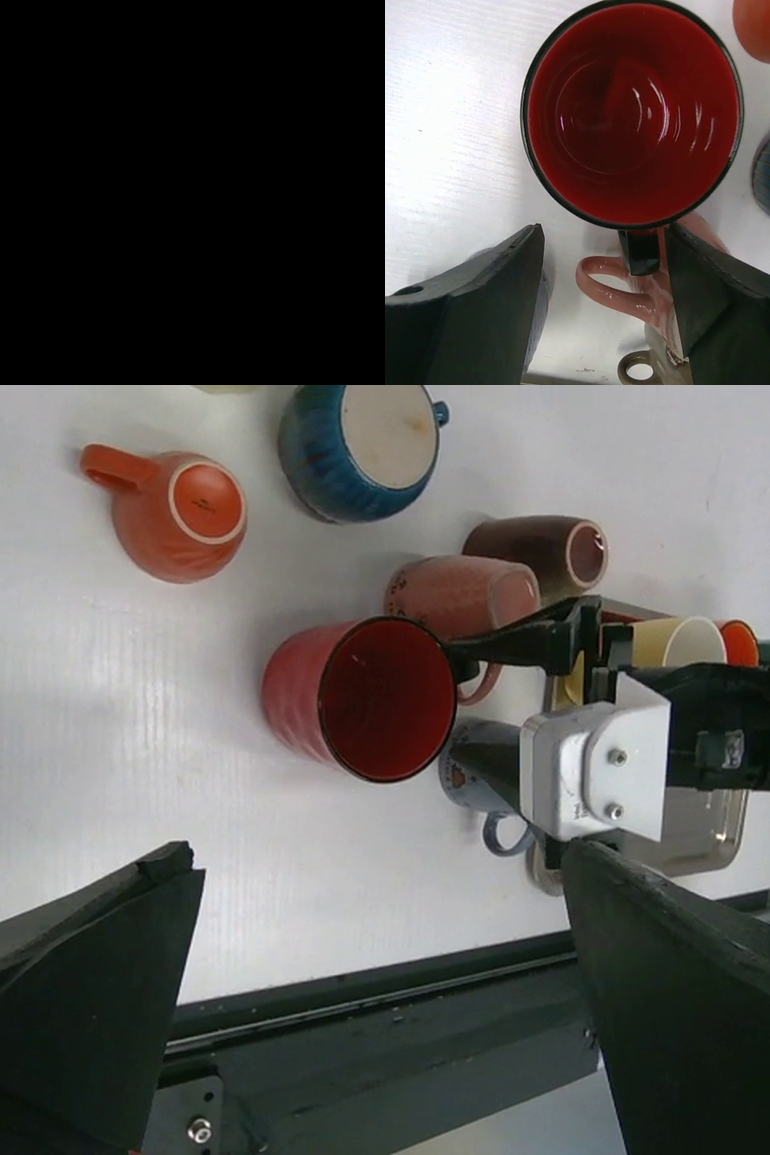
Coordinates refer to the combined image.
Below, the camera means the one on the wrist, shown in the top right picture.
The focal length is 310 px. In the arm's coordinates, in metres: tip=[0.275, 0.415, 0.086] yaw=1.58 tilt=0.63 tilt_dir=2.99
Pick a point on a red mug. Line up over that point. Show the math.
Red mug: pixel (632, 112)
Where the gripper would land: (593, 196)
Gap right in the image: about 0.024 m
Gap up in the image: about 0.056 m
Image right, in the arm's axes = (cos(yaw), sin(yaw)) = (cos(1.58), sin(1.58)) = (-0.009, 1.000)
Image up, in the arm's axes = (-sin(yaw), cos(yaw)) = (-1.000, -0.009)
Move = gap right * image right + gap up * image up = 0.024 * (-0.009, 1.000) + 0.056 * (-1.000, -0.009) = (-0.056, 0.023) m
Goal = tip + move = (0.275, 0.415) + (-0.056, 0.023) = (0.219, 0.438) m
Length of the move = sqrt((-0.056)^2 + 0.023^2) = 0.061 m
Lined up to begin with (within 0.02 m)? 0.061 >= 0.02, so no
